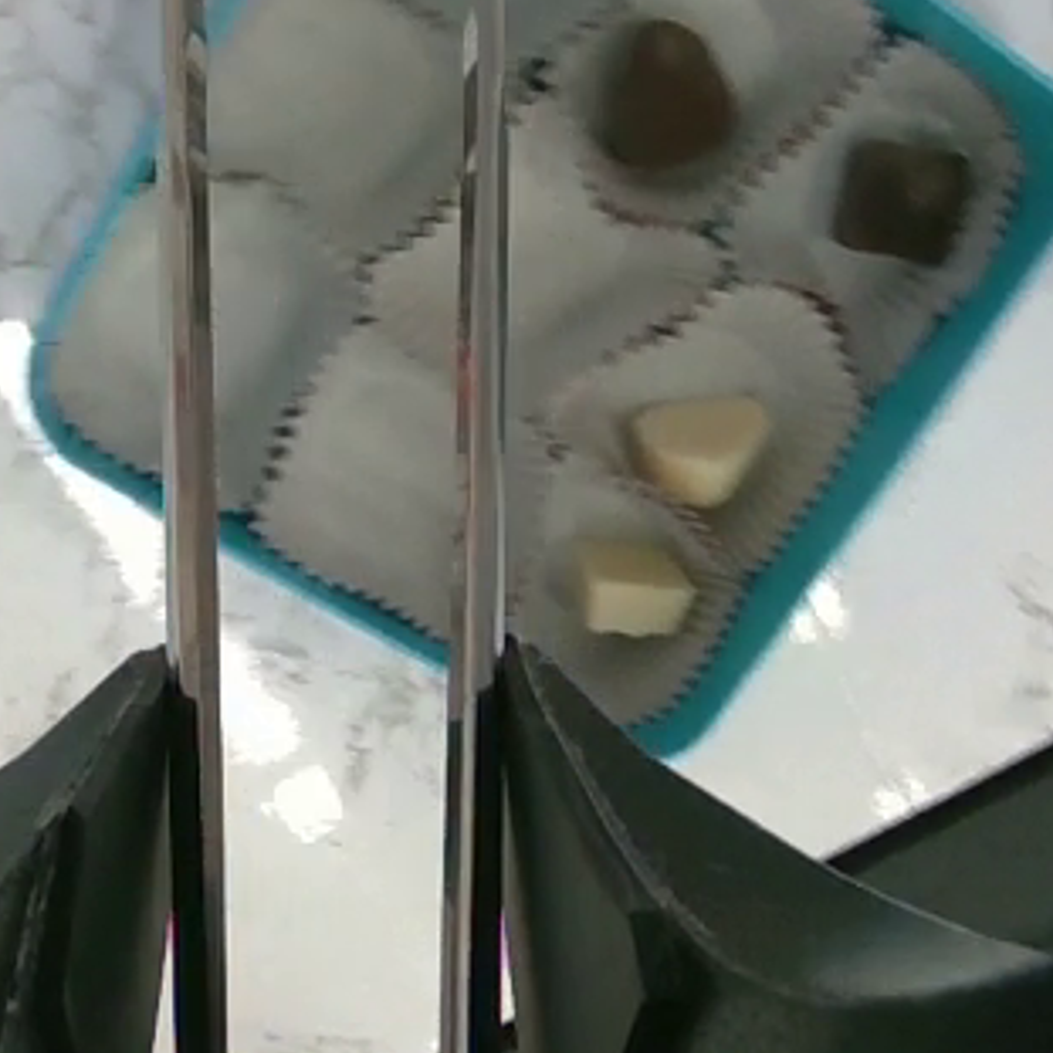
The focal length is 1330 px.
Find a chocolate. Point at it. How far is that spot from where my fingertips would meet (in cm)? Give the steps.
Where the fingertips would meet: at (333, 679), depth ≈ 14.9 cm
Chocolate: at (672, 99), depth ≈ 31.7 cm
Forward = object depth − fingertip depth = 31.7 − 14.9 = 16.8 cm
Right of the fingertips ≈ 7.9 cm
Down from the fingertips ≈ -11.7 cm
Straight-line distance = √(forward² + right² + down²) = √(16.8² + 7.9² + (-11.7)²) = 21.9 cm
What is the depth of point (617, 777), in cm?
10.3
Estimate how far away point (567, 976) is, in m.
0.095
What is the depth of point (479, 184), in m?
0.309
